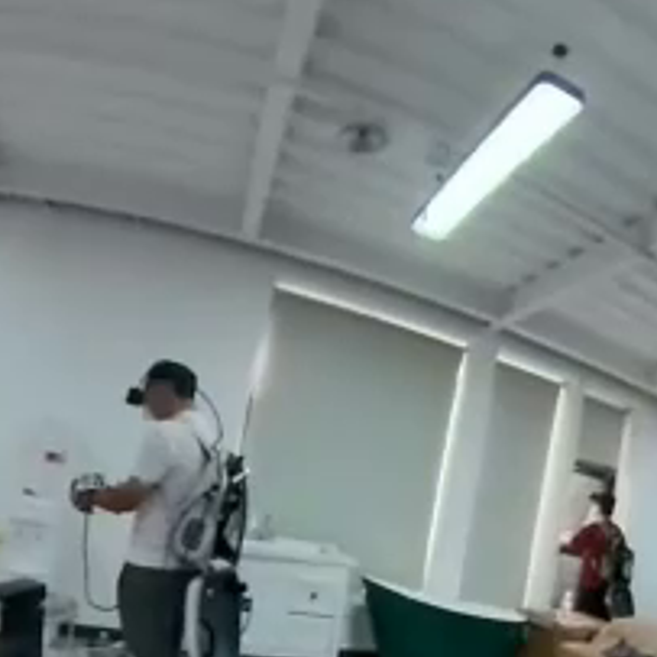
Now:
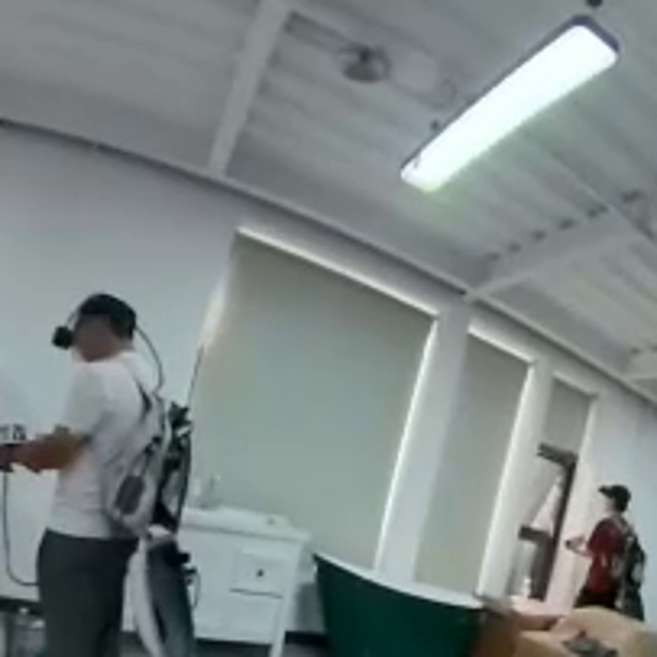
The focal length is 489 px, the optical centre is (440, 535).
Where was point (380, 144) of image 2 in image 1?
[394, 199]
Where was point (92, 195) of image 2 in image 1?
[142, 266]
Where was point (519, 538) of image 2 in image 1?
[561, 554]
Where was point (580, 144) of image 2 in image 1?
[575, 178]
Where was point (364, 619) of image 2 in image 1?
[413, 636]
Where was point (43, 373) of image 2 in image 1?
[109, 426]
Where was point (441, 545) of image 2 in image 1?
[485, 563]
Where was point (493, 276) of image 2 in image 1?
[515, 306]
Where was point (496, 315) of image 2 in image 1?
[522, 342]
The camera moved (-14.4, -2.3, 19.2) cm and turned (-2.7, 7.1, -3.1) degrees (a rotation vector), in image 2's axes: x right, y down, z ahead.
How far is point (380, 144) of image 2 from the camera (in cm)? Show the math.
Same point in image 1: (394, 199)
Lens distortion: too large to triangulate
Estimated depth ≈ 218.1 cm
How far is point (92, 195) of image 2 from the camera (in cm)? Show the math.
Same point in image 1: (142, 266)
Lens distortion: too large to triangulate
Estimated depth ≈ 213.5 cm
